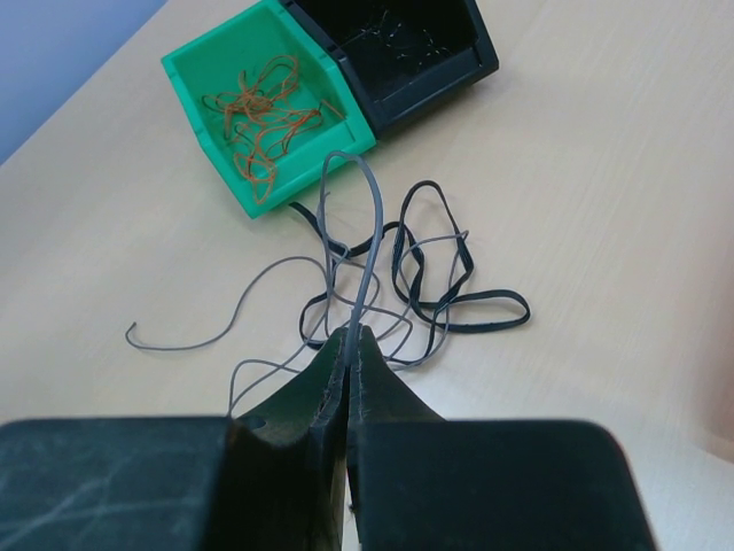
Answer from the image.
Comparing the surface at column 216, row 374 and the surface at column 98, row 495, the smaller distance from the camera belongs to the surface at column 98, row 495.
Seen from the camera, of the surface at column 213, row 232 and the surface at column 164, row 123 the further one is the surface at column 164, row 123.
The range from the camera to the surface at column 680, row 437 is 24.3 cm.
In terms of distance to the camera, between the surface at column 196, row 449 and the surface at column 397, row 26 the larger belongs to the surface at column 397, row 26.
